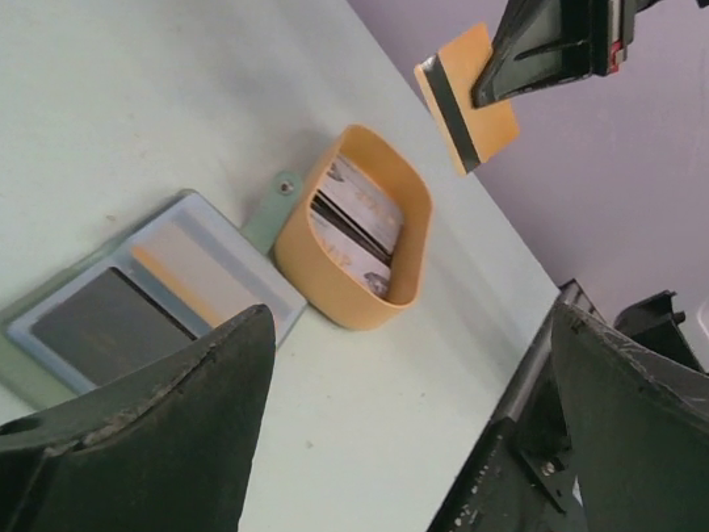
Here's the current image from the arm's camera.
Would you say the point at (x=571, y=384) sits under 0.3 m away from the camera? yes
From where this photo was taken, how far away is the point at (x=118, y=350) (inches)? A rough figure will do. 10 in
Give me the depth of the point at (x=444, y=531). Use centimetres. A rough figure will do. 35 cm
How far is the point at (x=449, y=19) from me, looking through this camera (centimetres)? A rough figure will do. 75 cm
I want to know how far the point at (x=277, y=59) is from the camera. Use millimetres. 536 mm
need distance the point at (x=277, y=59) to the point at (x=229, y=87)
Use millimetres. 102 mm
